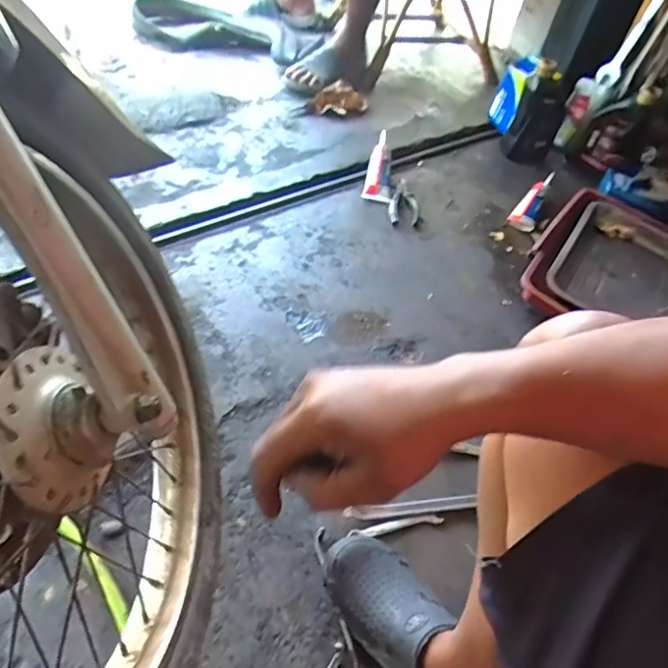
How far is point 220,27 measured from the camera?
1.568 metres

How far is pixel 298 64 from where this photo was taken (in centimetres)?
149.9

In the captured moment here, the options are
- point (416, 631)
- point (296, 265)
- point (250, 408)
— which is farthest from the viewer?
point (296, 265)

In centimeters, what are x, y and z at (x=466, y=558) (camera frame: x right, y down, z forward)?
(17.2, 29.2, 72.3)

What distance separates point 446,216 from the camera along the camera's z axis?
3.965ft

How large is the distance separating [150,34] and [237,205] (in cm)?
86.4

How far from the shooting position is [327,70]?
146.5 centimetres

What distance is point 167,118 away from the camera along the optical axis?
50.80 inches

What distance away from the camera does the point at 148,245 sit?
596 mm

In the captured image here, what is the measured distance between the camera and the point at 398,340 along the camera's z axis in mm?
974

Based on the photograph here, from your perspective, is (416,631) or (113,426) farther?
(416,631)

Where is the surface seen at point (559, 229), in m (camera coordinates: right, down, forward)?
(0.470, -0.218, 1.160)

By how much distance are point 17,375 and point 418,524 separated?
0.559 metres

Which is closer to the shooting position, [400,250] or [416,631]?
[416,631]

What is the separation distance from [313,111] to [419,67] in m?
0.531

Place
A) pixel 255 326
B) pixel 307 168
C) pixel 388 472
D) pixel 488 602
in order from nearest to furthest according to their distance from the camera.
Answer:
pixel 388 472, pixel 488 602, pixel 255 326, pixel 307 168

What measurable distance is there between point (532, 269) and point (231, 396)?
1.972 ft

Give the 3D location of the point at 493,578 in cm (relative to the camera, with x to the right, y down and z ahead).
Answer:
(12.3, 18.9, 42.9)

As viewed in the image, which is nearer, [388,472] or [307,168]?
[388,472]

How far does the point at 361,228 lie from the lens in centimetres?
114.7

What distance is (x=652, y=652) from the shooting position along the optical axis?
374 mm

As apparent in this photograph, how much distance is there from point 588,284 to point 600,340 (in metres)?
0.921

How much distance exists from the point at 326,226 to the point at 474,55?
87.2 centimetres
